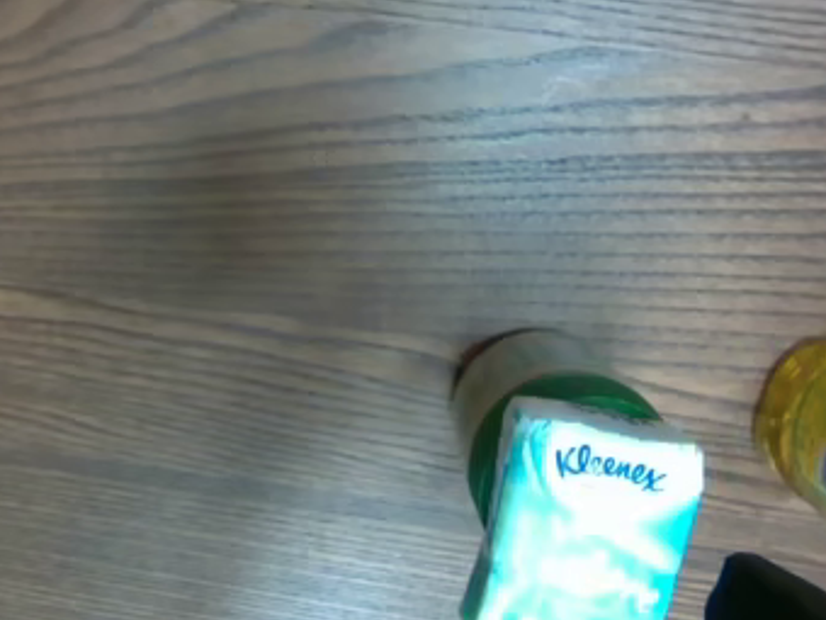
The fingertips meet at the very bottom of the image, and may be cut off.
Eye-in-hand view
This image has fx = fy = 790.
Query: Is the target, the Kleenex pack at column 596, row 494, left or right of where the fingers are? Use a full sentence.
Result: To reach the Kleenex pack at column 596, row 494, the hand has to go right.
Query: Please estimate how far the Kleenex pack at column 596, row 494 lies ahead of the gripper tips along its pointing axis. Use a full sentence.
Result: The forward distance from the fingertips along the gripper's axis to the Kleenex pack at column 596, row 494 is 0.100 meters.
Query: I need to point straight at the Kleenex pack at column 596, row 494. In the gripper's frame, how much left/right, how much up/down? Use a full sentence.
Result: Aligning the claw with the Kleenex pack at column 596, row 494 in the gripper's frame takes 0.078 meters right and 0.066 meters down.
